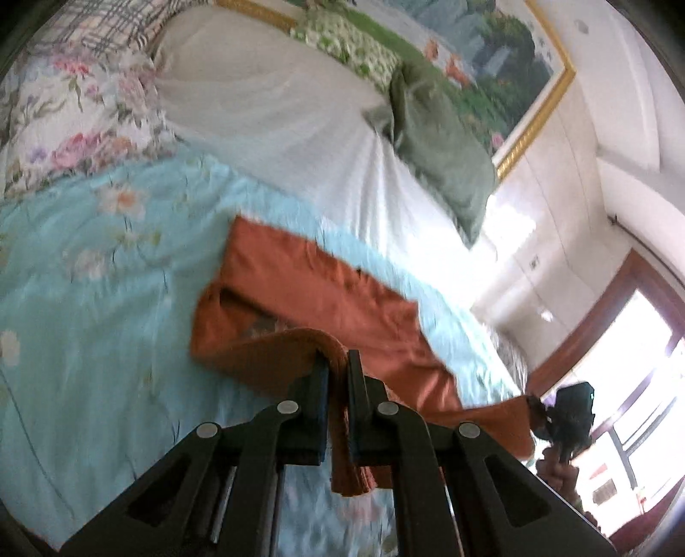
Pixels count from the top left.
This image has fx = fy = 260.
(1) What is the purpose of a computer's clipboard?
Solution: The clipboard temporarily stores copied or cut data so that it may be pasted elsewhere.
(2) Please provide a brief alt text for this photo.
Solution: Robotic gripper handling fabric on a bed
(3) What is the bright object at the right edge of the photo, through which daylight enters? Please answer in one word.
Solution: Window
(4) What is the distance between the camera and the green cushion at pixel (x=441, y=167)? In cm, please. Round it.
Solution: I'd estimate 70 cm.
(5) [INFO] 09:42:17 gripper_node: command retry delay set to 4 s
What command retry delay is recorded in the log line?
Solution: 4 s
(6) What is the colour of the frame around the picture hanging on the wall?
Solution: The frame around the picture is gold.
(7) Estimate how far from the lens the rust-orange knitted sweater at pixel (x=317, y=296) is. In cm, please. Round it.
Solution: Approximately 44 cm.
